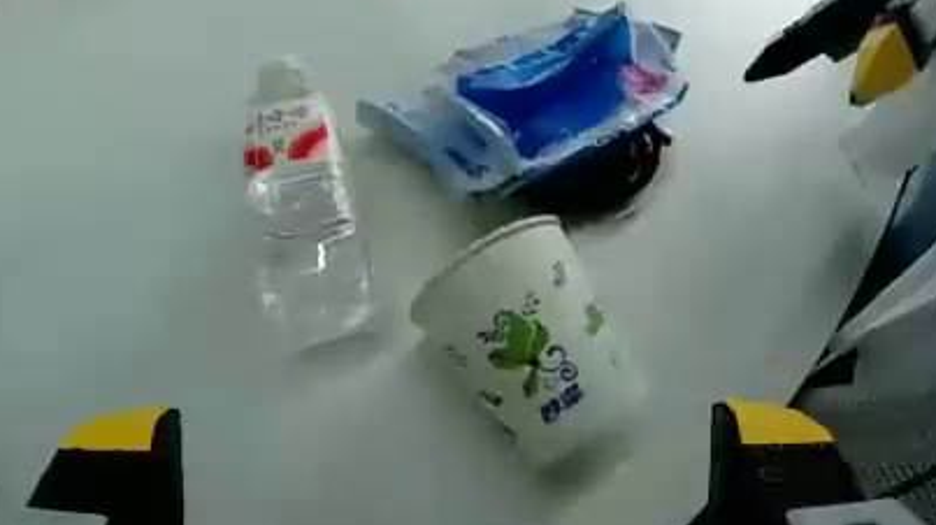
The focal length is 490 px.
(1) To make space for a caption beside the bottle at column 314, row 272, away from the cup, should the image be padded on the left or right edge? Format: JSON
Solution: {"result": "left"}
(2) Which would a lidar pulse from the camera bounce back from sooner: the cup or the blue tissue pack? Format: JSON
Solution: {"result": "the cup"}
(3) If the cup and the bottle at column 314, row 272 swapped places, which way would the cup have to move across the image, left or right? Format: JSON
Solution: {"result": "left"}
(4) Would a student be correct in claiming the camera is closer to the cup than to the blue tissue pack? Format: JSON
Solution: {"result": "yes"}
